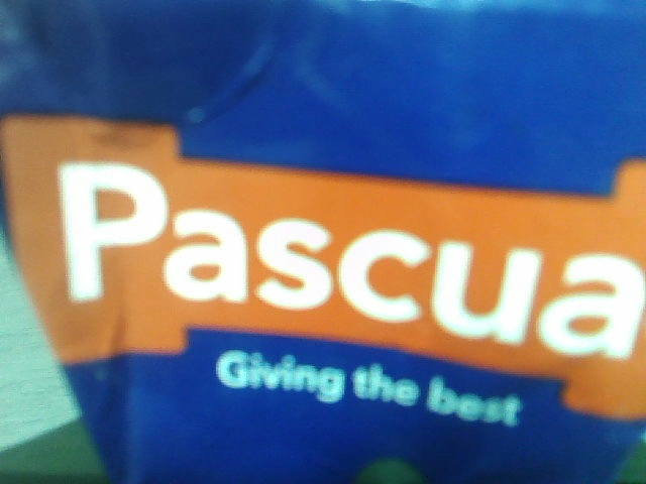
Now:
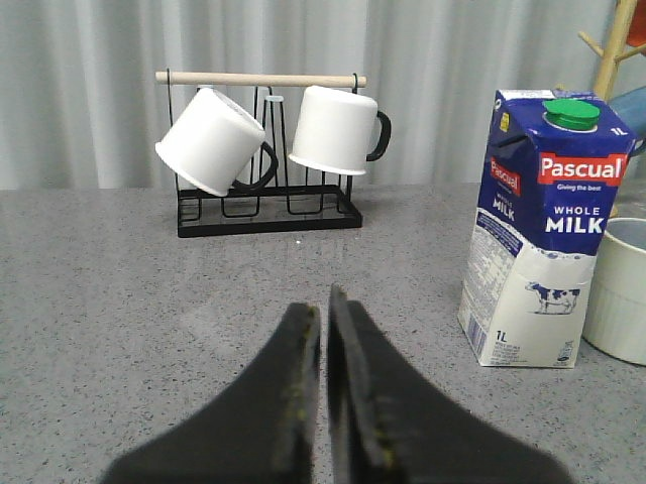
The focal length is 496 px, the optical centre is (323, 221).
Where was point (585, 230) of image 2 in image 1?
out of view
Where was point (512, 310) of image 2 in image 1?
out of view
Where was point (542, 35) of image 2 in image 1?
out of view
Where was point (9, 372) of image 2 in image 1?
out of view
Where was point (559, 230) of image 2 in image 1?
out of view
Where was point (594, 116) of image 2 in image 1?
out of view
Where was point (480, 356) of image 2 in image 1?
out of view
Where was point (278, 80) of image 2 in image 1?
out of view
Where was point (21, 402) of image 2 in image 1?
out of view
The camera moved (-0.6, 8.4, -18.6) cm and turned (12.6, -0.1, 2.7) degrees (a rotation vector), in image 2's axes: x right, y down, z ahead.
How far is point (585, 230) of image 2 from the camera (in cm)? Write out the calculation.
Match in image 1: out of view, so can't triangulate
Depth by eye ~ 31.8 cm
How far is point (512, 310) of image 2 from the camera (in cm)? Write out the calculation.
Match in image 1: out of view, so can't triangulate
Depth by eye ~ 36.4 cm
